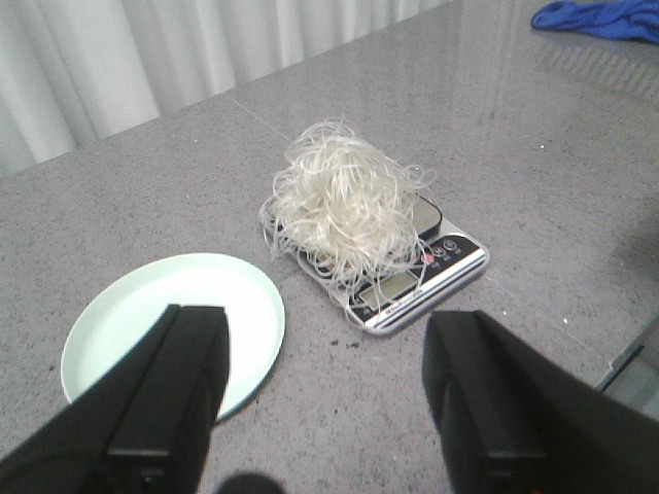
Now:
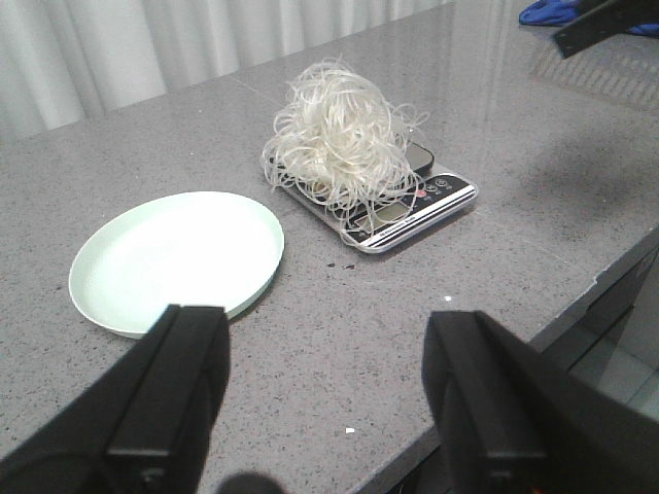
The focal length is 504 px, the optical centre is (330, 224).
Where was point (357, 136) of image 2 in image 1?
[362, 212]
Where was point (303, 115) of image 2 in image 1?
[303, 184]
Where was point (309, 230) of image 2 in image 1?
[311, 296]
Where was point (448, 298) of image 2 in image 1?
hidden
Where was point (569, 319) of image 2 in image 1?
hidden
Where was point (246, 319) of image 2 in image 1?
[246, 411]
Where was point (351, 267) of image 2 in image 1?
[356, 345]
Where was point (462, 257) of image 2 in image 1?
hidden
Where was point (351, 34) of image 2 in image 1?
[353, 40]
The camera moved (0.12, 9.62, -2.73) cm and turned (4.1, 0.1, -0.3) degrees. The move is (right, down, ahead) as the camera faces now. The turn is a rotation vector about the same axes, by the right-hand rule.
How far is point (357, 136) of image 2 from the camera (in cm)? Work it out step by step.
Match in image 1: (362, 212)
Lens distortion: small
Without the rotation = (362, 212) rotated by (-4.1, -0.1, 0.3) degrees = (361, 248)
Parallax in y = 248 - 136 = 112 px
Pixels from centre = 248 - 224 = 24 px
Depth = (focal length * move down - pixels from centre * move ahead) / parallax = (504 * 9.62 - 24 * (-2.73)) / 112 = (4848.48 - (-65.52)) / 112 = 4914 / 112 = 43.9 cm
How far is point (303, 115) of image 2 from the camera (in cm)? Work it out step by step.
Match in image 1: (303, 184)
Lens distortion: small
Without the rotation = (303, 184) rotated by (-4.1, -0.1, 0.3) degrees = (302, 220)
Parallax in y = 220 - 115 = 105 px
Pixels from centre = 220 - 224 = -4 px
Depth = (focal length * move down - pixels from centre * move ahead) / parallax = (504 * 9.62 - (-4) * (-2.73)) / 105 = (4848.48 - 10.92) / 105 = 4837.56 / 105 = 46.1 cm
